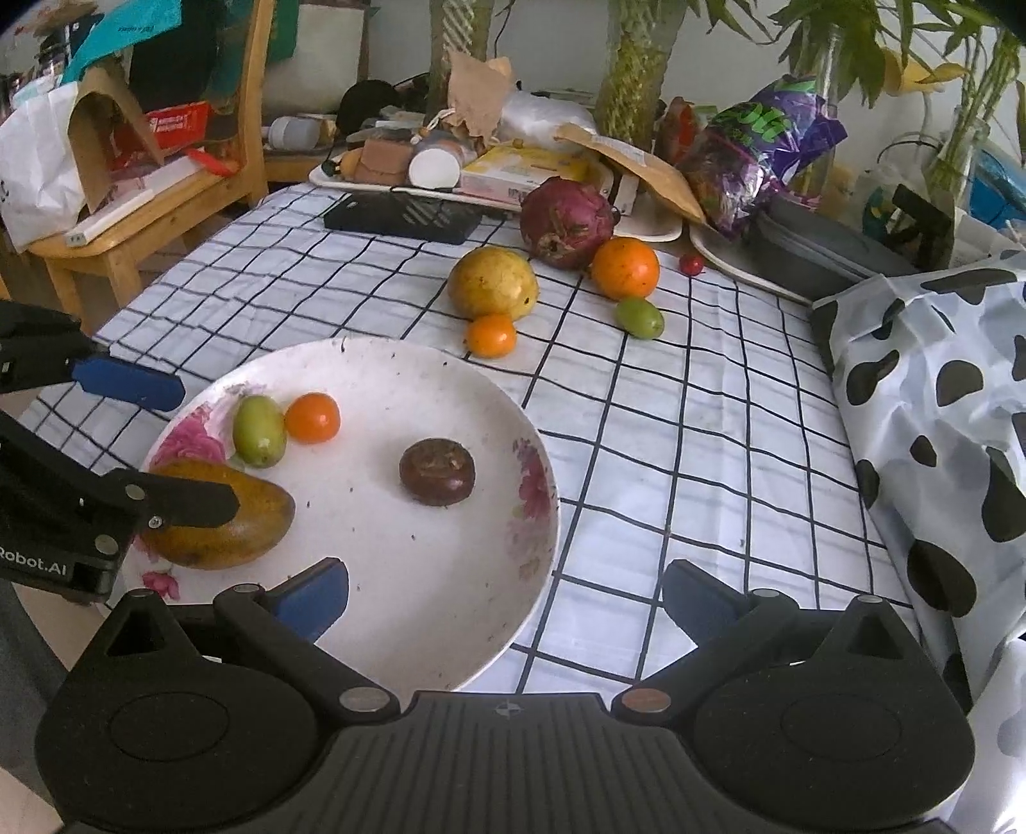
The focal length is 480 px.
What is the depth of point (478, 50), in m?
0.467
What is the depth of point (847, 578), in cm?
21.8
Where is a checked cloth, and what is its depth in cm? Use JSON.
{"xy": [674, 417], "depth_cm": 28.4}
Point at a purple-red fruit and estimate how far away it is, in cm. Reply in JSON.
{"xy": [566, 221], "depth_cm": 33.7}
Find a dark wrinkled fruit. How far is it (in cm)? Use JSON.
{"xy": [438, 471], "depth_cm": 21.5}
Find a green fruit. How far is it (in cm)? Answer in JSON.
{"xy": [639, 317], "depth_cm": 32.0}
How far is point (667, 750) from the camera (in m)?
0.046
